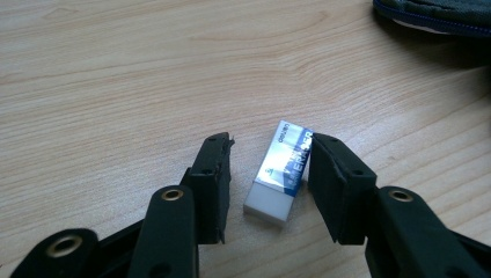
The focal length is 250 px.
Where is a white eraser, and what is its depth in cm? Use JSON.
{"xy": [277, 183], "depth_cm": 9.7}
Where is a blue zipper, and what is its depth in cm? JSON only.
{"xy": [440, 26], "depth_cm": 13.0}
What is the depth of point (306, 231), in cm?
9.9
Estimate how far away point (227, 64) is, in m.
0.148
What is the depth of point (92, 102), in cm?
13.1
